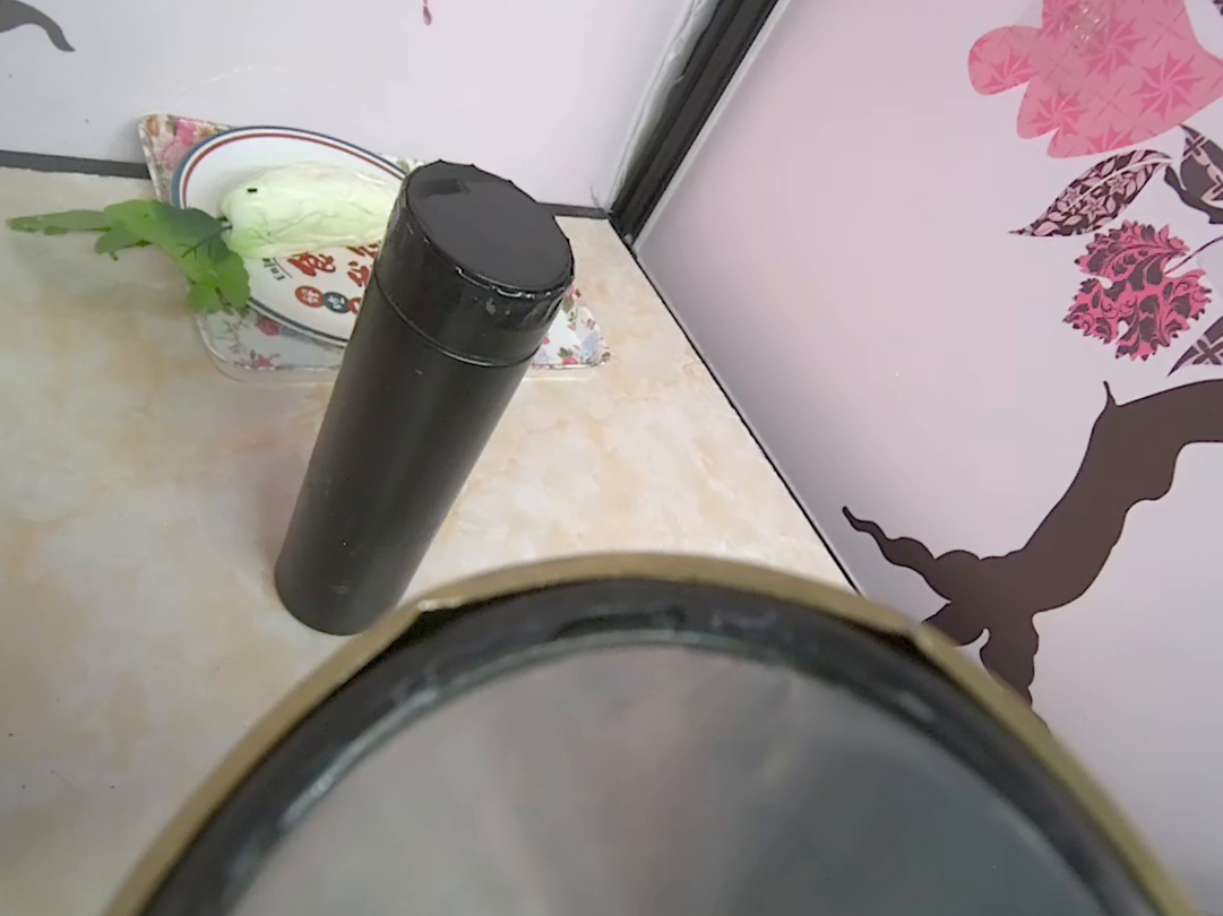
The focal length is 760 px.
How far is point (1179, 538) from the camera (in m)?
0.536
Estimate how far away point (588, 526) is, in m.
0.528
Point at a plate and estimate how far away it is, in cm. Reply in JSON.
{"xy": [306, 292], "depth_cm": 49.3}
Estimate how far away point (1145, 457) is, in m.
0.543
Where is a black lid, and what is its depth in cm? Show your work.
Pixel: (479, 253)
Edge pixels: (390, 222), (556, 305)
Apparent span = sqrt((556 - 390)^2 + (305 - 222)^2) = 186 px
True span: about 5.7 cm
Distance = focal length * true span / apparent span = 760 * 5.7 / 186 = 23.3 cm
